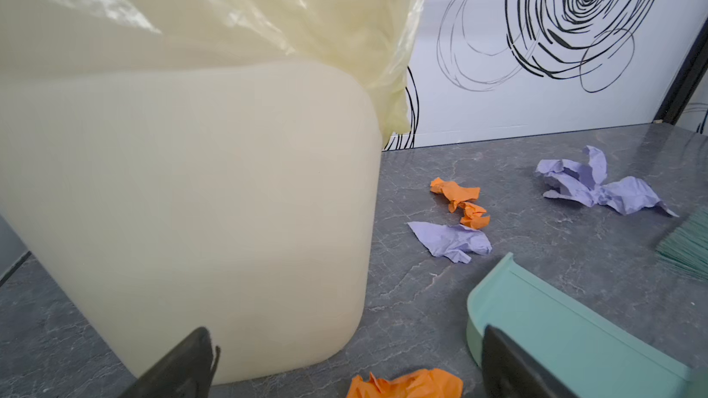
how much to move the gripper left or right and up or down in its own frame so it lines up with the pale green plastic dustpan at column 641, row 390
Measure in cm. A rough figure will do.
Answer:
right by 21 centimetres, down by 13 centimetres
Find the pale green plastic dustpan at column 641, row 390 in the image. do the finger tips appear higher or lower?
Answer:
higher
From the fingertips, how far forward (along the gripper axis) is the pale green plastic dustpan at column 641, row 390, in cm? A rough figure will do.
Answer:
5 centimetres
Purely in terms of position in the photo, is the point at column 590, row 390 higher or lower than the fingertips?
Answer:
lower
